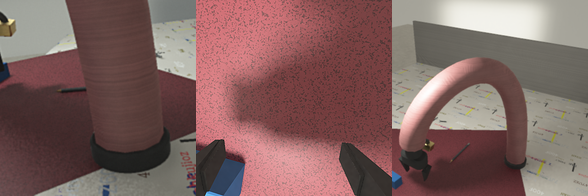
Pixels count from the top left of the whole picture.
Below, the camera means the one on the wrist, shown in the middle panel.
Input: does pixel (349,91) sit further than 0.2 m away from the lens
A: Yes
B: No
Output: B
Input: Say the depth of pixel (372,141).
A: 0.189 m
B: 0.297 m
C: 0.120 m
D: 0.077 m
Output: C
Input: Checking: how far is pixel (361,47) from my camera right now?
A: 0.110 m
B: 0.074 m
Output: A
Input: How far off is pixel (223,51) from whoever took this picture?
A: 0.214 m
B: 0.382 m
C: 0.684 m
D: 0.120 m
Output: D
